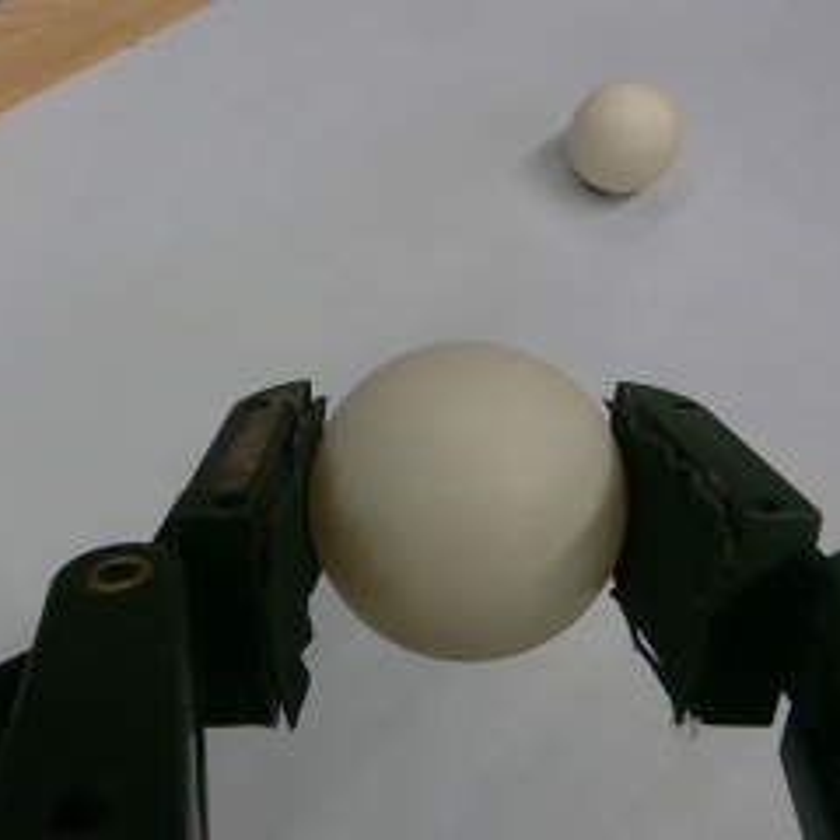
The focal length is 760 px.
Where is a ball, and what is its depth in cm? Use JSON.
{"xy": [467, 474], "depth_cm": 8.0}
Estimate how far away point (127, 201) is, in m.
0.288
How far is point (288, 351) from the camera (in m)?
0.259
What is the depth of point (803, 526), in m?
0.071
